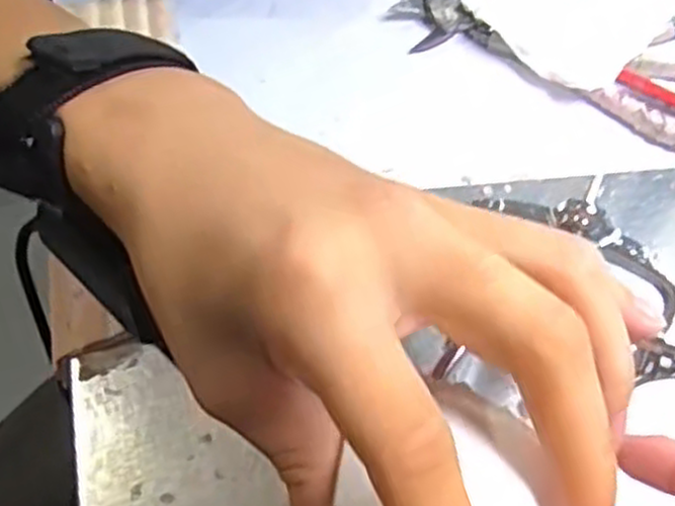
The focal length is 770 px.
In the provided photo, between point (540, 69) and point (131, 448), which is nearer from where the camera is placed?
point (131, 448)

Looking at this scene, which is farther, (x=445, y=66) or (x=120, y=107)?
(x=445, y=66)

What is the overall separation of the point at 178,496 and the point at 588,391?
0.16 meters

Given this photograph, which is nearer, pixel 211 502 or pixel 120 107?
pixel 120 107

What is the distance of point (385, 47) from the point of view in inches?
14.84

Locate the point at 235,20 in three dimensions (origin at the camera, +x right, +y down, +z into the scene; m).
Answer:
(-0.051, -0.118, 0.390)

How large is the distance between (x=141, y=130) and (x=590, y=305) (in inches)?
5.07

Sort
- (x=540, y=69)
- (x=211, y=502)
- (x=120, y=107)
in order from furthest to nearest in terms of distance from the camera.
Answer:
(x=540, y=69), (x=211, y=502), (x=120, y=107)

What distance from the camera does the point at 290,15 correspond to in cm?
39.1

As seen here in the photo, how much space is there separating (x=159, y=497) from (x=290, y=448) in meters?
0.09

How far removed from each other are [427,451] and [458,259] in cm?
4.0

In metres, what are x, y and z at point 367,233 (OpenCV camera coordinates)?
(0.007, -0.005, 0.173)

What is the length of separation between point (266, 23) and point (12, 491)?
31.6 centimetres

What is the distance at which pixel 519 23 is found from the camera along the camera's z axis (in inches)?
13.72

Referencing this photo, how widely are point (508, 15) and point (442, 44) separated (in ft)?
0.12

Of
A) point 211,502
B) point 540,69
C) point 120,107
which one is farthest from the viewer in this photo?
point 540,69

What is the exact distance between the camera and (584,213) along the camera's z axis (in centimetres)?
22.2

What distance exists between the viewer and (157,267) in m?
0.21

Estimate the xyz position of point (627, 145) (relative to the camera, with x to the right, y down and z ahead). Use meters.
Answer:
(0.130, -0.048, 0.330)

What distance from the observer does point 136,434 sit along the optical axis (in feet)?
0.95

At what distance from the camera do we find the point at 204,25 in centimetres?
39.2

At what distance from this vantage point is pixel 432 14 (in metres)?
0.37

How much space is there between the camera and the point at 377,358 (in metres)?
0.16
